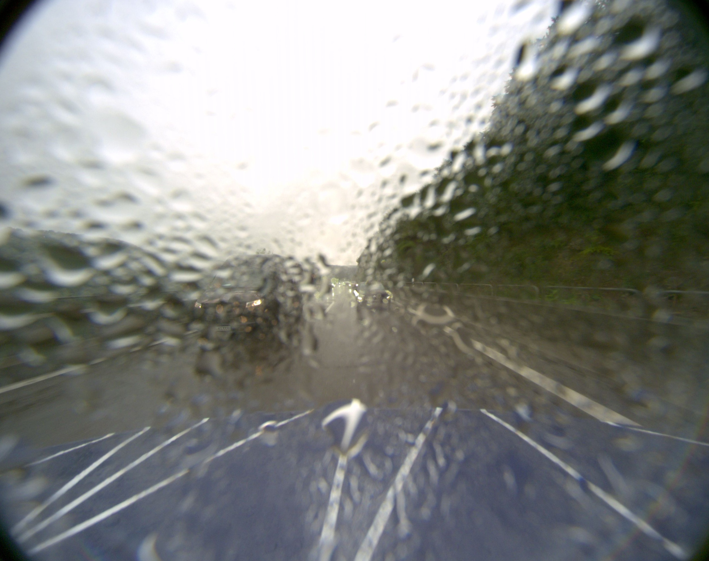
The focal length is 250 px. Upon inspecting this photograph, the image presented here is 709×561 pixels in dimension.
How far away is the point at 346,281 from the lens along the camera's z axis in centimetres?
7522

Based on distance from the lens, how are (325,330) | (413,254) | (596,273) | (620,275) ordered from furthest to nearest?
(413,254) > (596,273) > (620,275) > (325,330)

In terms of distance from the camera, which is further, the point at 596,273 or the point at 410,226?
the point at 410,226

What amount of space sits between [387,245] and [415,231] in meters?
21.9

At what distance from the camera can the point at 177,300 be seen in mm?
9773

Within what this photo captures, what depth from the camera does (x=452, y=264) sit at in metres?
33.1

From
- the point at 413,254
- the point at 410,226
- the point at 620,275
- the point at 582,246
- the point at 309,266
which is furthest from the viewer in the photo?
the point at 309,266

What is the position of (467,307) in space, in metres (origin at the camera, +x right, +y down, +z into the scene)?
(4.03, 0.87, 9.01)

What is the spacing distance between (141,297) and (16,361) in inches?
128

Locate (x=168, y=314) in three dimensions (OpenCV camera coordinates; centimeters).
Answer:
(-680, 115, 905)

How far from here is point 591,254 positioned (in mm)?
18826

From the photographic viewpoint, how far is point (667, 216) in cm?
1486

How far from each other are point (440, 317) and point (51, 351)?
10.9 meters

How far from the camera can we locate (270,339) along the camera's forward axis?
725cm

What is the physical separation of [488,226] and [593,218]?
41.4ft

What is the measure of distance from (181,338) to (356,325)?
5.61 meters

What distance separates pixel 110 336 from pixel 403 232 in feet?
156

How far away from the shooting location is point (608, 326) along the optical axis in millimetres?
3983

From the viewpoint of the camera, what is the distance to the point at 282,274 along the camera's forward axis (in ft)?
29.7

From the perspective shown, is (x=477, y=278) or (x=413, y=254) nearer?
(x=477, y=278)

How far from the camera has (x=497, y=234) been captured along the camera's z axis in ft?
94.7

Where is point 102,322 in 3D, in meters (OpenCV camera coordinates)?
(-6.83, 1.05, 6.73)

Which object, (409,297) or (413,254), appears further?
(413,254)
